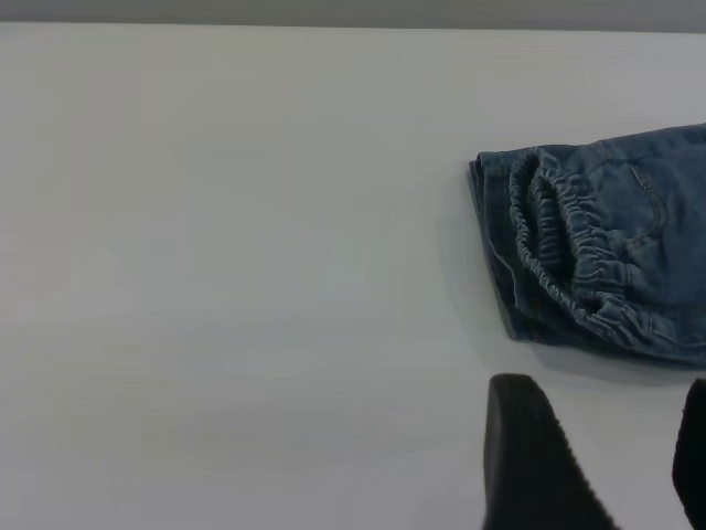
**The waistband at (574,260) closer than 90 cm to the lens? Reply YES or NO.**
YES

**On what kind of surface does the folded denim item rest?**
The folded denim item rests on a plain, light-coloured flat surface.

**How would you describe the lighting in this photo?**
The lighting is soft and rather dim, with only faint shadows.

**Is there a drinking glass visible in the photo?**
No, there is no drinking glass visible in the photo.

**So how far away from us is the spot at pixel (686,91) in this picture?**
72.2 cm

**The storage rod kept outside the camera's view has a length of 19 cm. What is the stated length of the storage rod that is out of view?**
The stated length of the storage rod is 19 cm.

